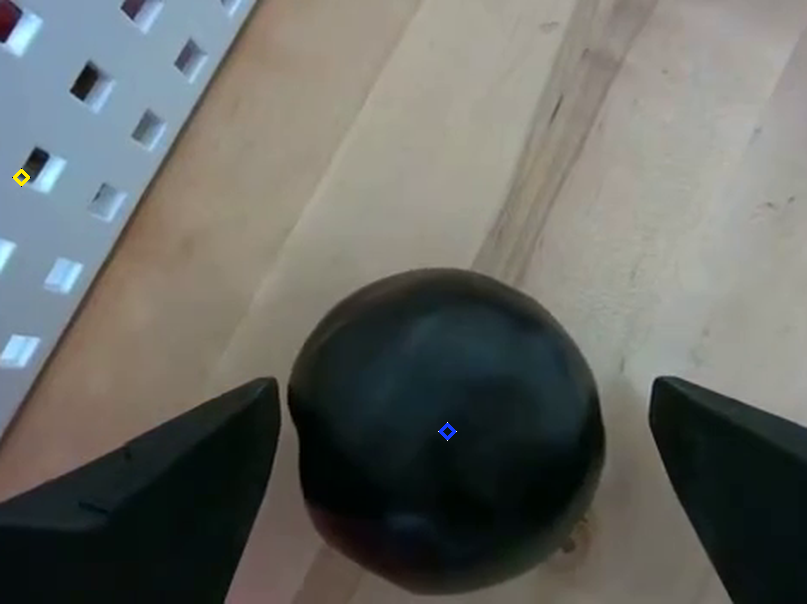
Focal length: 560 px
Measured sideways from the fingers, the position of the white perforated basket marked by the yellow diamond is 8.9 centimetres left.
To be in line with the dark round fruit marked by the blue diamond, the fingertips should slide 0.6 centimetres left.
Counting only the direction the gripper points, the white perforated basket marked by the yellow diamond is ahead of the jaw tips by 1.4 centimetres.
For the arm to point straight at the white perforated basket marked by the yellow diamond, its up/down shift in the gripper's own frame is 4.1 centimetres up.
